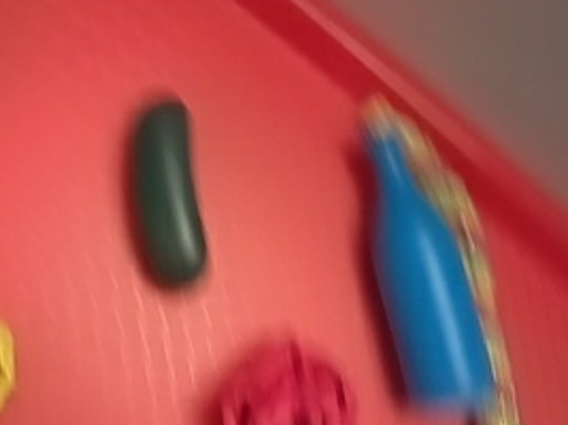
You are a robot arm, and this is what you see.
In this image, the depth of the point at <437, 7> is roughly 12 inches.
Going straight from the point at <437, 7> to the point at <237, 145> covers 4 inches.
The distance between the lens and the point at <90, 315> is 10 inches.
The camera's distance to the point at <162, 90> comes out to 11 inches.
